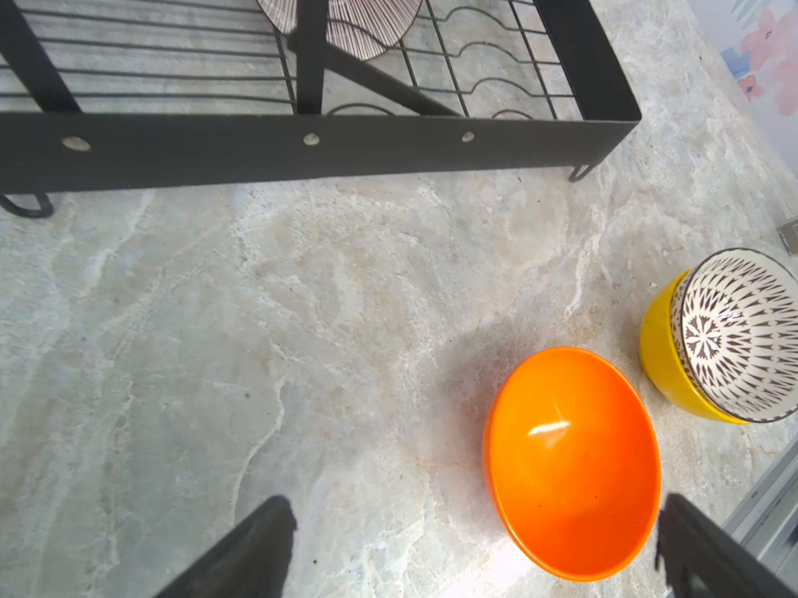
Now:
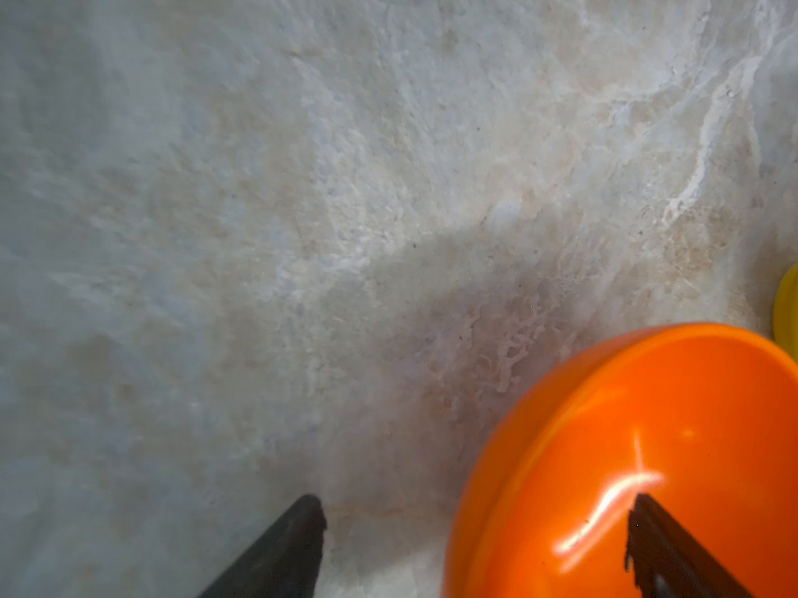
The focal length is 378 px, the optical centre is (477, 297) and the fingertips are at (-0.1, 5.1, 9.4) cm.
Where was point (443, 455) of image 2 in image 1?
[473, 435]
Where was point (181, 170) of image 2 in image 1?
[363, 322]
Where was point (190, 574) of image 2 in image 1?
[373, 490]
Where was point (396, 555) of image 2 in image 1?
[458, 486]
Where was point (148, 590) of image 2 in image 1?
[358, 495]
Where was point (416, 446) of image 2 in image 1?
[461, 431]
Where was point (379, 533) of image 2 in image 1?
[449, 474]
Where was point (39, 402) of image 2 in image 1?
[320, 413]
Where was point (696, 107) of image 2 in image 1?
[571, 262]
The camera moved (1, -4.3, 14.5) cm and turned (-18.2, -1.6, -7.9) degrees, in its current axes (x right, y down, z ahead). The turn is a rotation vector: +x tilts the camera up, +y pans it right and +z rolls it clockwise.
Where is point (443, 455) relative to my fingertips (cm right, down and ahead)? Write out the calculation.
Same point in image 1: (473, 435)
Lens distortion: small
With the camera's turn undone = (473, 435) rotated by (18.2, 1.6, 7.9) degrees = (474, 309)
Disparity in y = 309 − 455 = -146 px
Pixels from centre = 309 − 297 = 12 px
Depth = (focal length × move down − pixels from centre × move ahead) / disparity = (378 × (-4.3) − 12 × 14.5) / (-146) = (-1625.4 − 174) / (-146) = -1799.4 / (-146) = 12.3 cm
Right of the camera ≈ -1.1 cm
Down from the camera ≈ 4.8 cm
Offset = (right, down, depth) − fingertips = (-1.1, 4.8, 12.3) − (-0.1, 5.1, 9.4) = (-1.0, -0.3, 2.9) cm
If I closed now, would that point be between the fingertips? no
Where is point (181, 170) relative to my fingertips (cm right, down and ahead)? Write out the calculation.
Same point in image 1: (363, 322)
Lens distortion: small
With the camera's turn undone = (363, 322) rotated by (18.2, 1.6, 7.9) degrees = (377, 185)
Disparity in x = 377 − 181 = 196 px
Pixels from centre = 377 − 477 = -100 px
Depth = (focal length × move right − pixels from centre × move ahead) / disparity = (378 × 1 − (-100) × 14.5) / 196 = (378 − (-1450)) / 196 = 1828 / 196 = 9.3 cm
Right of the camera ≈ -7.3 cm
Down from the camera ≈ -2.9 cm
Offset = (right, down, depth) − fingertips = (-7.3, -2.9, 9.3) − (-0.1, 5.1, 9.4) = (-7.2, -8.0, -0.1) cm
If I closed now, would that point be between the fingertips? no
